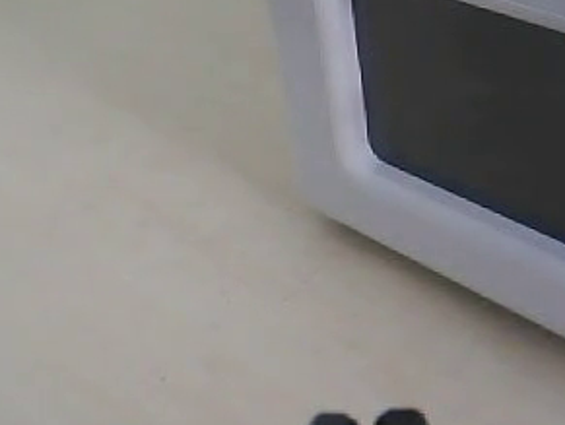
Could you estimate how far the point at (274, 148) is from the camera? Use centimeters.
69.5
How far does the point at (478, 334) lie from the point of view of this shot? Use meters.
0.533
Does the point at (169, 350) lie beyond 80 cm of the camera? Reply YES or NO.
NO.
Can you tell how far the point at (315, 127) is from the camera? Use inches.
21.9
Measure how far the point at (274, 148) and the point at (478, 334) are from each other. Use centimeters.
23.1
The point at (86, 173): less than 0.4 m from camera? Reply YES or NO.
NO.
